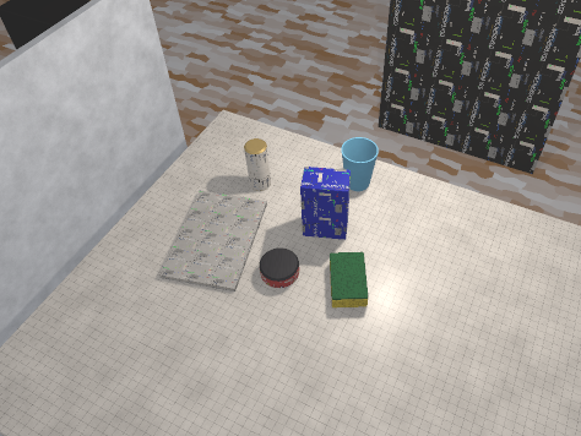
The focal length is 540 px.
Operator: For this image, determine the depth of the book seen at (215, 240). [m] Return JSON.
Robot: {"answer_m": 1.24}
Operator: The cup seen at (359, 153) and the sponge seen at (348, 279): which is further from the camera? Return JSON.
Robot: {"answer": "cup"}
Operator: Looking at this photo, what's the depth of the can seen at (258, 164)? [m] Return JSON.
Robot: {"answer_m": 1.27}
